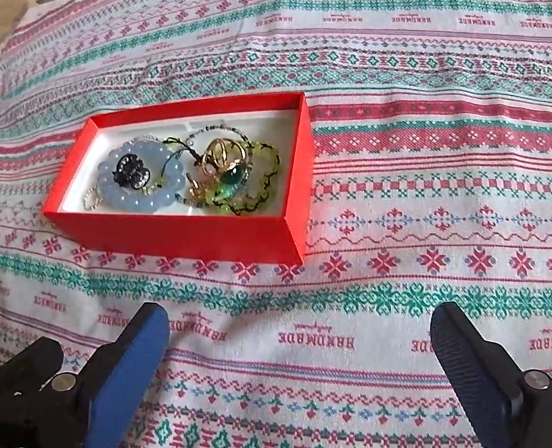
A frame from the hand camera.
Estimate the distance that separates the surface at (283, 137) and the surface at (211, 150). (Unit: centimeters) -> 4.7 cm.
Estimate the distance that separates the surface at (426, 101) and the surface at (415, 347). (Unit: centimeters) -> 18.2 cm.
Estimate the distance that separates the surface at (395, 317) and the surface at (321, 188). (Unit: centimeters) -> 10.3 cm.
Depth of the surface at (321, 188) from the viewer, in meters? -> 0.243 m.
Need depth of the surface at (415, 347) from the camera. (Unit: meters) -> 0.173 m.
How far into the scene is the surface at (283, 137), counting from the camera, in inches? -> 8.6 in.
